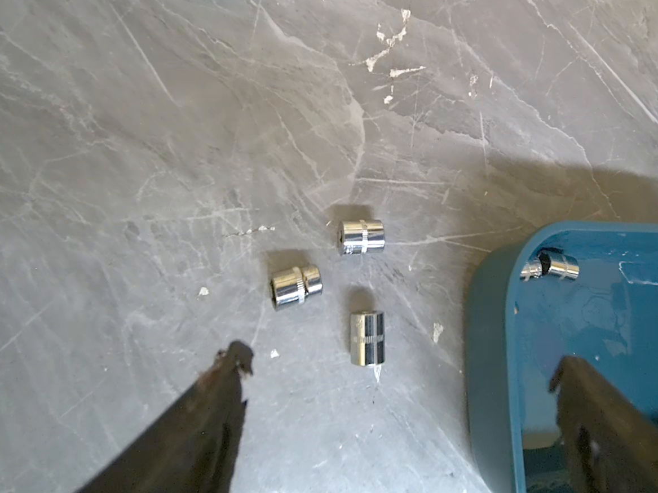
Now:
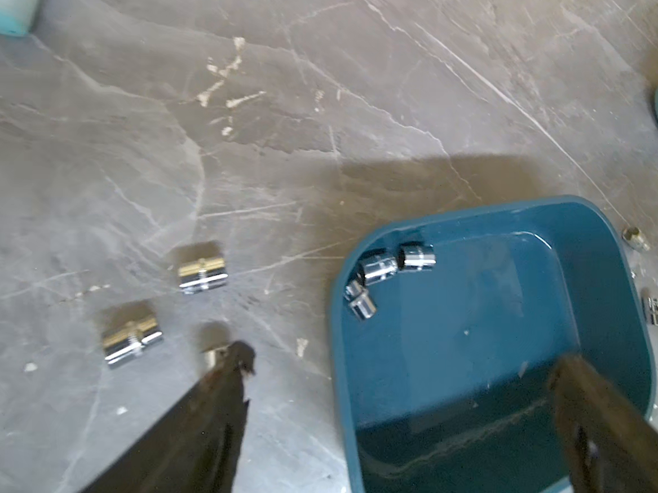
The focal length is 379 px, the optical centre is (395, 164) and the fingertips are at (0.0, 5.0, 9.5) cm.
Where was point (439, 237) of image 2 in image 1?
[580, 250]
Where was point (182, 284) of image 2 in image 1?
[345, 241]
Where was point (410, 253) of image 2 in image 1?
[555, 259]
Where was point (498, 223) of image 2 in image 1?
[642, 248]
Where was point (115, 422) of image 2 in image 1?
[268, 365]
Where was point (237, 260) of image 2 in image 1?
[387, 229]
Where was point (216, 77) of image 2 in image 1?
[383, 45]
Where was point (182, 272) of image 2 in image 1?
[346, 229]
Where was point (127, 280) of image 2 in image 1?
[290, 227]
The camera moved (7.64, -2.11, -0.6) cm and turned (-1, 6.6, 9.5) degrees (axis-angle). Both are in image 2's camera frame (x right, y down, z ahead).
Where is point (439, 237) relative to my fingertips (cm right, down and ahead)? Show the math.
Match in image 1: (580, 250)
Lens distortion: small
Without the rotation = (580, 250) rotated by (1, -6.6, -9.5) degrees = (539, 213)
Disparity in x = 539 - 439 = 100 px
Pixels from centre = 539 - 395 = 144 px
Depth = (focal length × move right - pixels from centre × move ahead) / disparity = (379 × 7.64 - 144 × (-0.6)) / 100 = (2895.56 - (-86.4)) / 100 = 2981.96 / 100 = 29.8 cm
Right of the camera ≈ 3.5 cm
Down from the camera ≈ 5.4 cm
Offset = (right, down, depth) - fingertips = (3.5, 5.4, 29.8) - (0.0, 5.0, 9.5) = (3.5, 0.4, 20.3) cm
Would closing now pinch that exact spot? no
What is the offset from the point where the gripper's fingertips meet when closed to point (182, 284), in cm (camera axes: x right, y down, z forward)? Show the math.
Match in image 1: (345, 241)
Lens distortion: small
Without the rotation = (345, 241) rotated by (1, -6.6, -9.5) degrees = (313, 247)
Disparity in x = 313 - 182 = 131 px
Pixels from centre = 313 - 395 = -82 px
Depth = (focal length × move right - pixels from centre × move ahead) / disparity = (379 × 7.64 - (-82) × (-0.6)) / 131 = (2895.56 - 49.2) / 131 = 2846.36 / 131 = 21.7 cm
Right of the camera ≈ -12.2 cm
Down from the camera ≈ 6.5 cm
Offset = (right, down, depth) - fingertips = (-12.2, 6.5, 21.7) - (0.0, 5.0, 9.5) = (-12.2, 1.5, 12.2) cm
Would closing now pinch that exact spot? no
